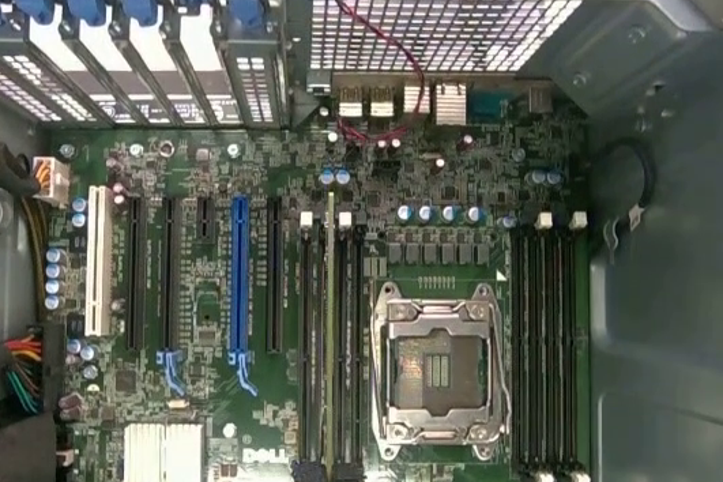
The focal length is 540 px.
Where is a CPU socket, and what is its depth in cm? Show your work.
Position in the image: (440, 390)
Edges: (440, 300), (440, 444)
Size in pixels = 444 - 300 = 144 px
Physical size ≈ 8.3 cm
Distance from the camera = focal length × physical size / size in pixels = 540 × 8.3 / 144 = 31.1 cm
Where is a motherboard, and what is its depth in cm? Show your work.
Position in the image: (277, 300)
Edges: (69, 341), (588, 333)
Size in pixels = √((588 - 69)² + (341 - 333)²) = 519 px
Physical size ≈ 30.5 cm
Distance from the camera = focal length × physical size / size in pixels = 540 × 30.5 / 519 = 31.7 cm
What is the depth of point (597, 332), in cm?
31.3
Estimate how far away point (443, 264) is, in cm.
31.9
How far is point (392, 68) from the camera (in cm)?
28.5
